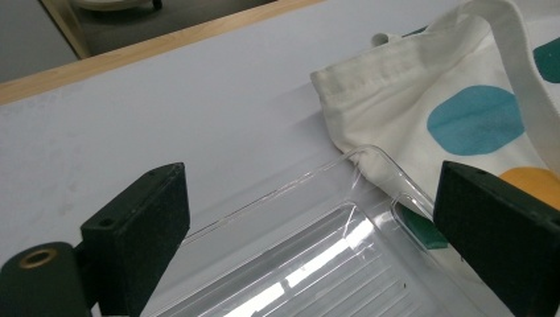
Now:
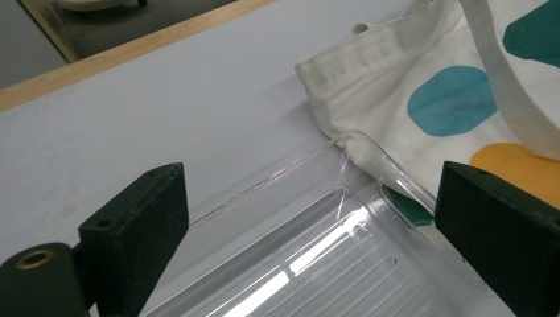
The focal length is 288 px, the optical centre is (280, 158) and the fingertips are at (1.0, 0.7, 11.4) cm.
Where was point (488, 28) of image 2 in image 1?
[520, 49]
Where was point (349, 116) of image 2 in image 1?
[364, 129]
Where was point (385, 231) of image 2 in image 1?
[394, 253]
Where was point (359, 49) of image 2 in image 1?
[381, 60]
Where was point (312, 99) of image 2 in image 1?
[326, 109]
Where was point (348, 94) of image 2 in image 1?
[365, 105]
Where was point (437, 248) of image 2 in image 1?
[450, 273]
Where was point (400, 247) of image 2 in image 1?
[411, 271]
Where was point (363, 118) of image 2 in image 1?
[378, 132]
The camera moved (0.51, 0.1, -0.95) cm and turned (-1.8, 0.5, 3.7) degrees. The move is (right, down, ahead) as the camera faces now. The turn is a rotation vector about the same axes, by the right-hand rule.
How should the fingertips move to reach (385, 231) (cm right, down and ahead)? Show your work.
In image 1: (394, 253)
Lens distortion: small
Corrected for the turn = (394, 253) rotated by (1.8, -0.5, -3.7) degrees = (396, 235)
Disparity in x = 396 - 385 = 11 px
Pixels from centre = 396 - 280 = 116 px
Depth = (focal length * move right - pixels from centre * move ahead) / disparity = (288 * 0.51 - 116 * (-0.95)) / 11 = (146.88 - (-110.2)) / 11 = 257.08 / 11 = 23.4 cm
Right of the camera = (x - centre x) * depth / focal length = (385 - 280) * 23.4 / 288 = 8.5 cm
Down from the camera = (y - centre y) * depth / focal length = (231 - 158) * 23.4 / 288 = 5.9 cm
From the fingertips = (right, down, depth) - fingertips = (8.5, 5.9, 23.4) - (1.0, 0.7, 11.4) = (7.5, 5.2, 12.0) cm
Would the fingertips close on that exact spot? no
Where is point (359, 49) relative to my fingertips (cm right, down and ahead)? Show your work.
In image 1: (381, 60)
Lens distortion: small, but there's too little parallax to triangulate reliably
Estimated depth: about 26.5 cm
Right of the camera = (x - centre x) * depth / focal length = (359 - 280) * 26.5 / 288 = 7.3 cm
Down from the camera = (y - centre y) * depth / focal length = (49 - 158) * 26.5 / 288 = -10.0 cm
From the fingertips = (right, down, depth) - fingertips = (7.3, -10.0, 26.5) - (1.0, 0.7, 11.4) = (6.3, -10.7, 15.1) cm
Would the fingertips close on that exact spot? no
